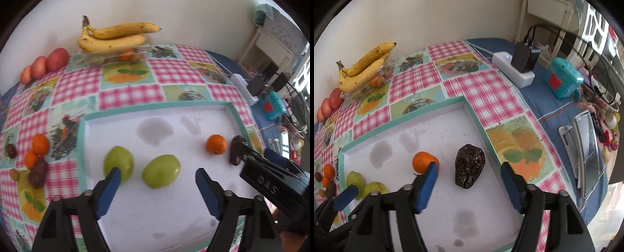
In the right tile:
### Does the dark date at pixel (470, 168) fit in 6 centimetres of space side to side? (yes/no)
Yes

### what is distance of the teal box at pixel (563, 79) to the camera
18.6 centimetres.

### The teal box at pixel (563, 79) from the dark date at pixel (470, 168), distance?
27.5 centimetres or so.

